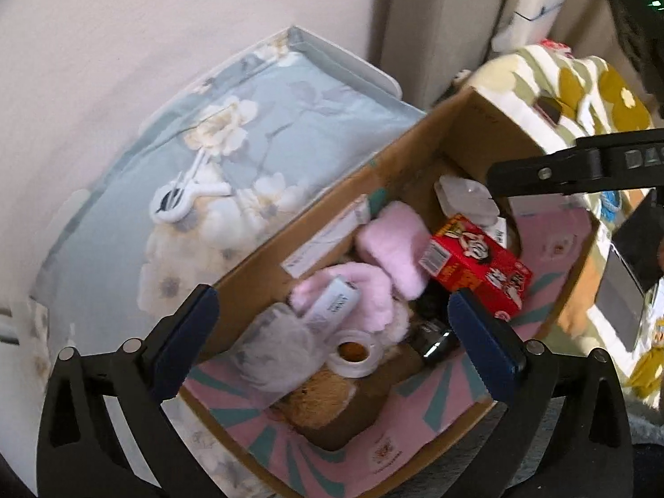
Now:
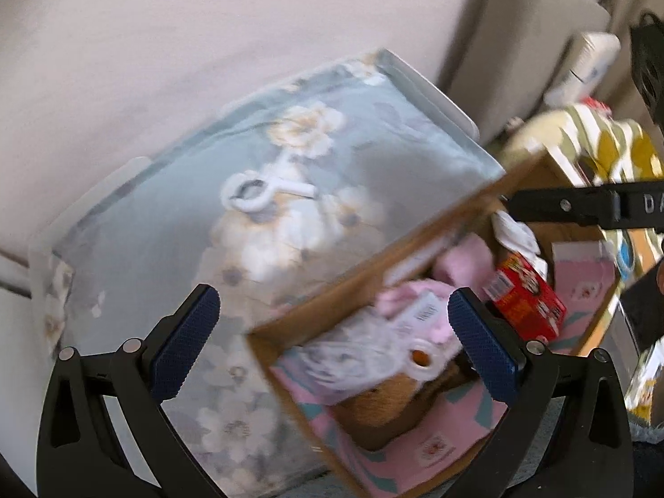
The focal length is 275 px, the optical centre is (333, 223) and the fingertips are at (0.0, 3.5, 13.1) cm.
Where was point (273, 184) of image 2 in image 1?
[190, 190]
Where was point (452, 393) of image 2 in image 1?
[399, 386]
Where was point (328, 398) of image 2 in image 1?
[263, 401]
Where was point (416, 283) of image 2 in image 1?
[334, 269]
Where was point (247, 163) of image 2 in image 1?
[170, 174]
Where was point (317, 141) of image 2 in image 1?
[232, 136]
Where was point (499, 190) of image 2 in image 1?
[422, 145]
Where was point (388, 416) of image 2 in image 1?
[323, 418]
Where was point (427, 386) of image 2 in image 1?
[366, 382]
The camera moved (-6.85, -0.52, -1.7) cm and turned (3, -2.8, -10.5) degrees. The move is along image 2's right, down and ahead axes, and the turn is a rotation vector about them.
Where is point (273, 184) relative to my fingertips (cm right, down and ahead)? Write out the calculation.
In image 1: (190, 190)
Lens distortion: too large to triangulate
Depth by eye ≈ 31.0 cm
Right of the camera = (x − centre x) × depth ÷ focal length = (273 − 333) × 31.0 ÷ 275 = -6.8 cm
Down from the camera = (y − centre y) × depth ÷ focal length = (184 − 223) × 31.0 ÷ 275 = -4.4 cm
From the fingertips = (right, down, depth) − fingertips = (-6.8, -4.4, 31.0) − (0.0, 3.5, 13.1) = (-6.8, -7.9, 17.9) cm
If I closed now, would that point be between the fingertips? no
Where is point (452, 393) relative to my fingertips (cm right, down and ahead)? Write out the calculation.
In image 1: (399, 386)
Lens distortion: too large to triangulate
Depth by eye ≈ 20.1 cm
Right of the camera ≈ 11.0 cm
Down from the camera ≈ 15.8 cm
From the fingertips = (right, down, depth) − fingertips = (11.0, 15.8, 20.1) − (0.0, 3.5, 13.1) = (11.0, 12.3, 7.0) cm
If I closed now, would that point be between the fingertips? no
